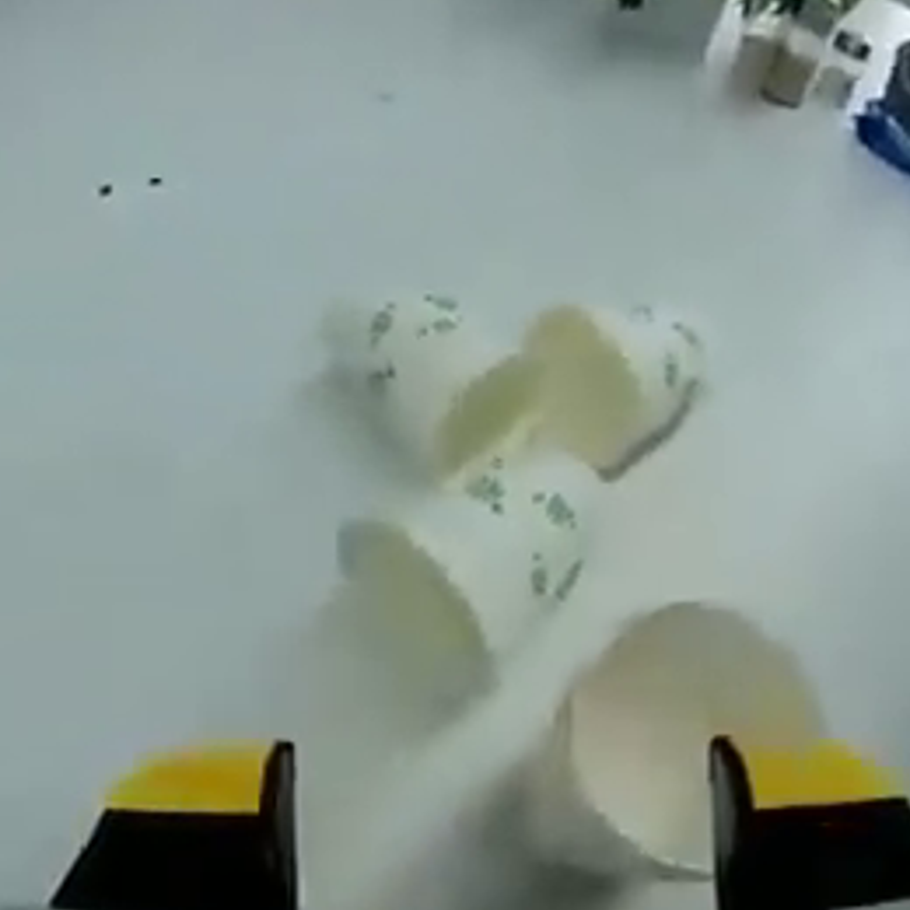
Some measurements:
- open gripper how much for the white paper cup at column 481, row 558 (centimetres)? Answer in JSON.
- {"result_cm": 5.5}
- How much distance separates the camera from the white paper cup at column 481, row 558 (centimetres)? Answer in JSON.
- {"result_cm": 22.9}
